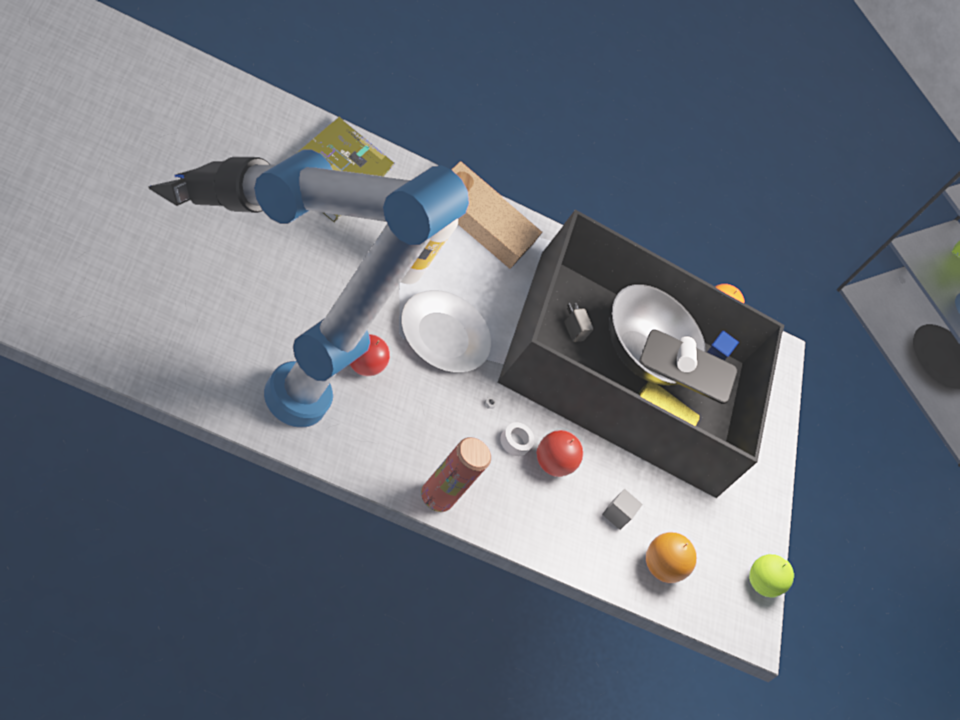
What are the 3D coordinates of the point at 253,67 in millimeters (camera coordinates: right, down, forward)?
(-540, -698, 3943)

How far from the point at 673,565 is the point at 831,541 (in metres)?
1.60

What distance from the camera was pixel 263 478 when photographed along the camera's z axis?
333.6 centimetres

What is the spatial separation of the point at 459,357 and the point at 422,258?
0.16 metres

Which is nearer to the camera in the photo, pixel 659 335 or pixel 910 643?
pixel 659 335

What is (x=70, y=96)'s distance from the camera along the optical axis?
2492 millimetres

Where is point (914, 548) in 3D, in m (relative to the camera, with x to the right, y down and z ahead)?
(1.060, 0.460, 4.030)

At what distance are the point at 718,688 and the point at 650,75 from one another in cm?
182.0

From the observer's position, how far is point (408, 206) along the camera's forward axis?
198.1 centimetres

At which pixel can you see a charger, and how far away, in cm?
[578, 324], 264.1 cm

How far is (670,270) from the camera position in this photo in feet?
8.83

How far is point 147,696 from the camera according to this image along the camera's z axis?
298.2 centimetres

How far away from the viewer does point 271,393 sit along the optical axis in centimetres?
232.1

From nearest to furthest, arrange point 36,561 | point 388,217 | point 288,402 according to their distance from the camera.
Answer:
point 388,217 → point 288,402 → point 36,561

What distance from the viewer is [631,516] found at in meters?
2.47

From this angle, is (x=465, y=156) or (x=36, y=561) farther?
(x=465, y=156)

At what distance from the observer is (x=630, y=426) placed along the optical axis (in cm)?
254.4

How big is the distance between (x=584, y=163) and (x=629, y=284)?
157.6 cm
